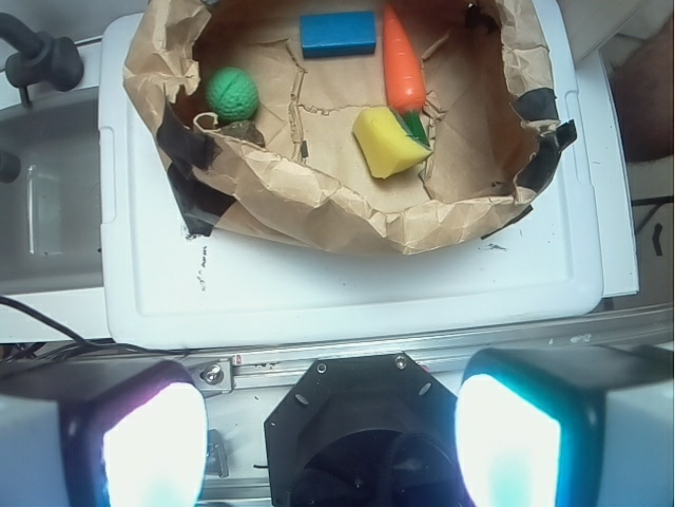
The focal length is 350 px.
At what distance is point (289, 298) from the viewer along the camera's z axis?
285 mm

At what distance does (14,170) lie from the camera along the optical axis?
33.0 centimetres

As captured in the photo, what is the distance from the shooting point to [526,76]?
0.187 m

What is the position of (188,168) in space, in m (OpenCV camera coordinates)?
(-0.074, -0.050, 0.192)

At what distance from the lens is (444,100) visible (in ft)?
0.944

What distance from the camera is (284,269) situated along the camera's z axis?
28.6cm

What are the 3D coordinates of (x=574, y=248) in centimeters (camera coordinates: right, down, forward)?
(21.2, -0.8, 27.9)

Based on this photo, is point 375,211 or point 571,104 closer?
point 375,211

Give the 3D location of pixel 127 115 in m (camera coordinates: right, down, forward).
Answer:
(-0.172, -0.127, 0.298)

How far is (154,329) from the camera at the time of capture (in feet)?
0.943

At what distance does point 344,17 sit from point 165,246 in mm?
244

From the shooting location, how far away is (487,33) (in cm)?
26.6

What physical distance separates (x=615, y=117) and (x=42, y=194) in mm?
544

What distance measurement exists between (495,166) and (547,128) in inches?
4.31

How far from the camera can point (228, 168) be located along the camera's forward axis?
0.176 meters

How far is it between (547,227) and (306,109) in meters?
0.226

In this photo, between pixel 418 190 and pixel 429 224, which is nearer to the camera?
pixel 429 224

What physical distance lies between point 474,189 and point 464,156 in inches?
1.13

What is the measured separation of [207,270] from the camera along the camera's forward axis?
289 millimetres

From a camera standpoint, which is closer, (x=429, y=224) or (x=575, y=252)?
(x=429, y=224)

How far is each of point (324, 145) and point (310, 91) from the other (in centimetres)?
4.9
